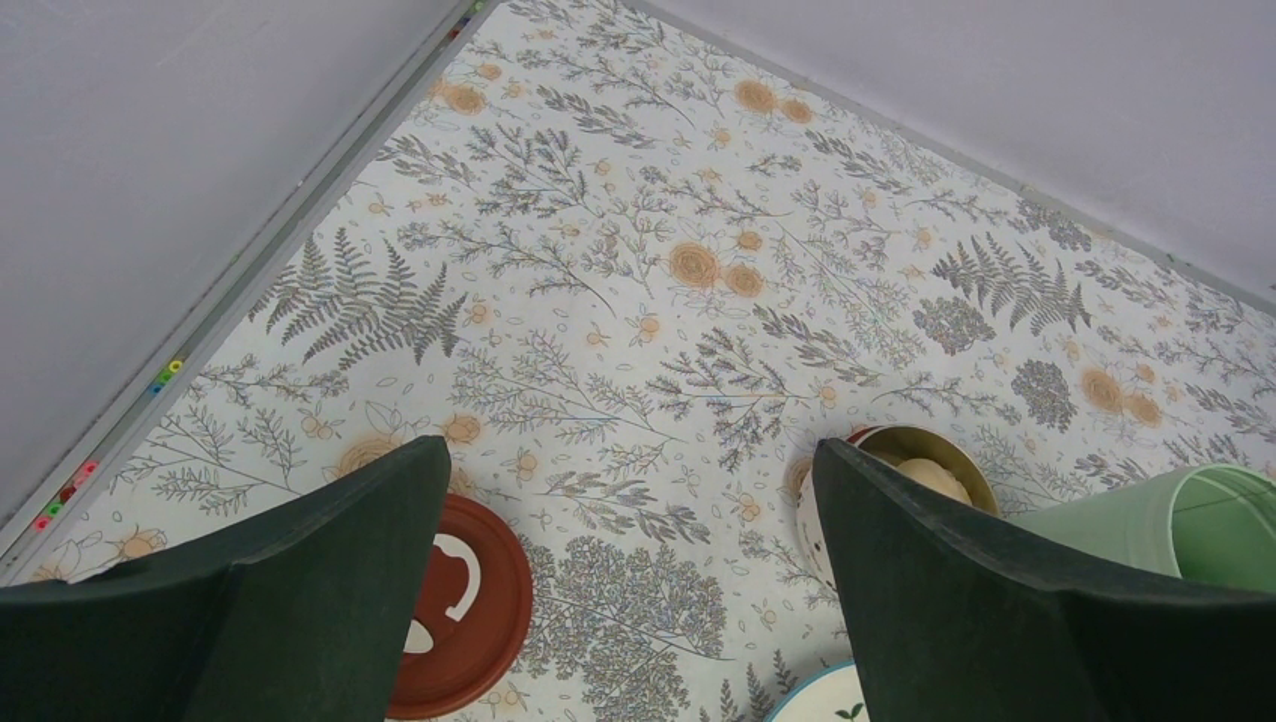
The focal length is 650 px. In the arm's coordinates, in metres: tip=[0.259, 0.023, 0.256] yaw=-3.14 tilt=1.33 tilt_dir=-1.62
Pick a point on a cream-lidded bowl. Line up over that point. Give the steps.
Cream-lidded bowl: pixel (893, 442)
Going straight down, the gripper lands at: (544, 589)
Gap right in the image ≈ 0.211 m
Gap up in the image ≈ 0.090 m
Image right, in the arm's axes = (cos(yaw), sin(yaw)) = (cos(-3.14), sin(-3.14)) = (-1.000, -0.002)
Image up, in the arm's axes = (-sin(yaw), cos(yaw)) = (0.002, -1.000)
Move = gap right · image right + gap up · image up = 0.211 · (-1.000, -0.002) + 0.090 · (0.002, -1.000) = (-0.211, -0.090) m
New position = tip + move = (0.259, 0.023) + (-0.211, -0.090) = (0.048, -0.067) m
Distance to move = √((-0.211)² + (-0.090)²) = 0.229 m
Lined up before moving (within 0.02 m)? 0.229 ≥ 0.02, so no
